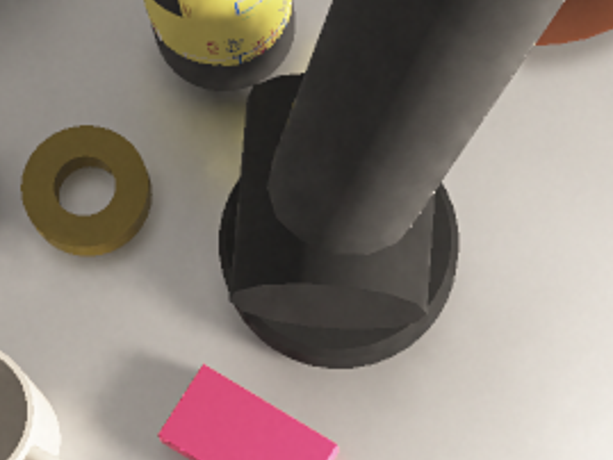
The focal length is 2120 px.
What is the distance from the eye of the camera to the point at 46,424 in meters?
1.054

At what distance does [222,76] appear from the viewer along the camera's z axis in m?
1.119

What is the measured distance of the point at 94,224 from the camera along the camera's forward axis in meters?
1.106

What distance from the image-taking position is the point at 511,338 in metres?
1.102

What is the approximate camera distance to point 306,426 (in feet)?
3.506
